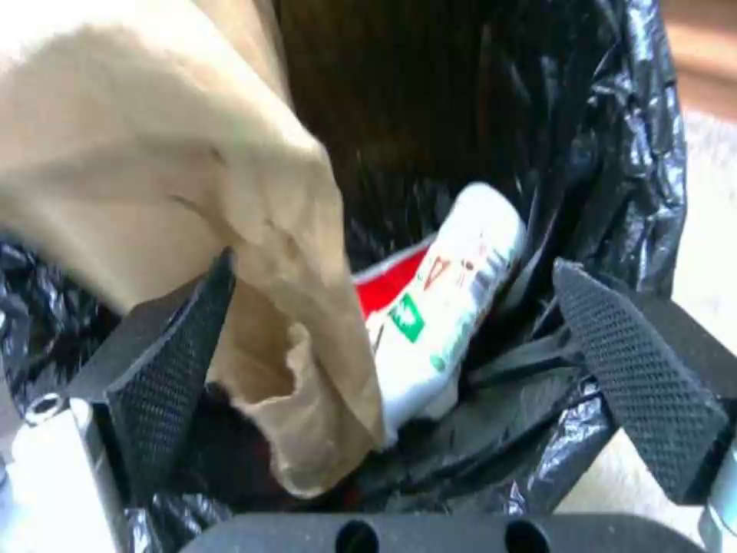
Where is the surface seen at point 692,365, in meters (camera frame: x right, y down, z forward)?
(0.062, 0.013, 0.071)

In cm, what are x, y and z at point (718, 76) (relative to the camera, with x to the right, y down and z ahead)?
(53.8, -23.0, 57.3)

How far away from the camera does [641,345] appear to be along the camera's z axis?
8.1cm

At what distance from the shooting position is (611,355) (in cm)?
9.3

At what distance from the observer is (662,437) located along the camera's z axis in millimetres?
77

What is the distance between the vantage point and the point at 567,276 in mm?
112

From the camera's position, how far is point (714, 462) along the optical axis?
68 millimetres

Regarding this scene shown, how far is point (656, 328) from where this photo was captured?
7.8cm

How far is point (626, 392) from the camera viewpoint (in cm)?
8.8

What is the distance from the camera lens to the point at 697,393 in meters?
0.068

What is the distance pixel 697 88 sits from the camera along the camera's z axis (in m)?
0.596
